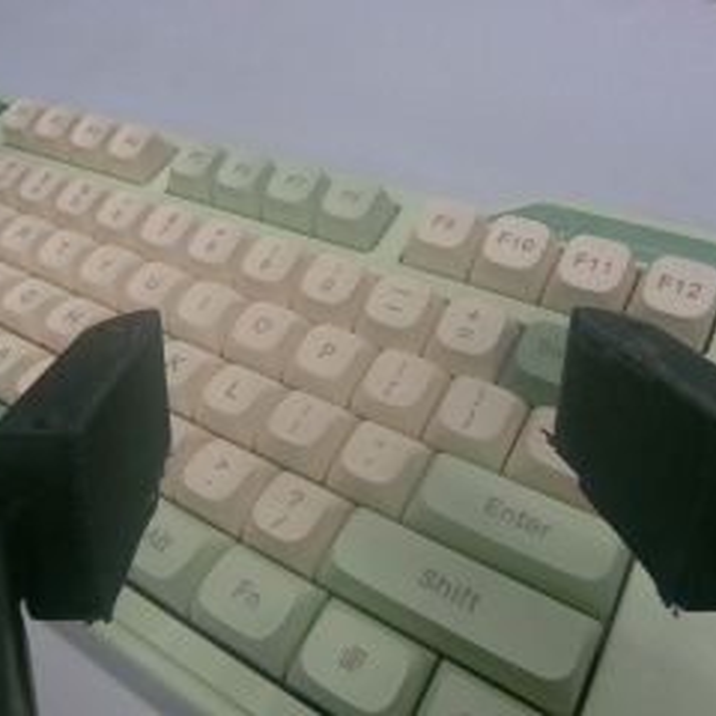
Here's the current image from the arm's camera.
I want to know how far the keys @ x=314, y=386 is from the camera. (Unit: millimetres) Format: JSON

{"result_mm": 153}

